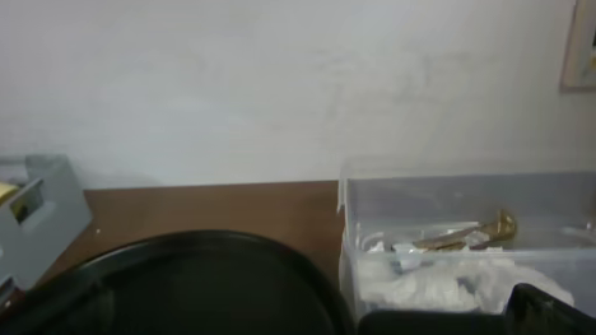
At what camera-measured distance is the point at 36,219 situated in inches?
19.98

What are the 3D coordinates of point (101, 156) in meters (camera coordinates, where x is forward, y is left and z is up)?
(0.671, 0.317, 0.019)

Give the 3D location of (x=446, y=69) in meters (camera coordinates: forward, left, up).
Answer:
(0.572, -0.209, 0.138)

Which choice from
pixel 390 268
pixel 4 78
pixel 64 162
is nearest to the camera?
pixel 390 268

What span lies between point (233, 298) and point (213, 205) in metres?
0.207

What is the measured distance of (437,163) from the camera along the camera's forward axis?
0.638 meters

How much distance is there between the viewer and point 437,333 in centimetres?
35.5

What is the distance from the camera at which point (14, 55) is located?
60.7 cm

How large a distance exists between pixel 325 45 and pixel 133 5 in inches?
10.64

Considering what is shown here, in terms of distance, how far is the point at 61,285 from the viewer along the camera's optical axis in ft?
1.525

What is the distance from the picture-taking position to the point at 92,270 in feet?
1.593

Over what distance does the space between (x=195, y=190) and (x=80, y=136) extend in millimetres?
199

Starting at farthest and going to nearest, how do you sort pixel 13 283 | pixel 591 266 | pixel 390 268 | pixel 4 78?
pixel 4 78
pixel 13 283
pixel 390 268
pixel 591 266

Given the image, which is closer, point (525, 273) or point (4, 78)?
point (525, 273)

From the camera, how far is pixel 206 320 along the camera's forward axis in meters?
0.417

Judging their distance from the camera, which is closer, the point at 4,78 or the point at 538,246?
the point at 538,246

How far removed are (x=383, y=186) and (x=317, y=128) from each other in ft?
0.551

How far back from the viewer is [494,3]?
527mm

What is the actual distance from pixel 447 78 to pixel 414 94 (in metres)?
0.051

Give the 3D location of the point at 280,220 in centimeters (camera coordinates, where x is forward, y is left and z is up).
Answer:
(57.2, 2.3, -7.3)

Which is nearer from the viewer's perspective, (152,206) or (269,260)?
(269,260)

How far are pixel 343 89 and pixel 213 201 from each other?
25.7cm

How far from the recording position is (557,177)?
477 millimetres
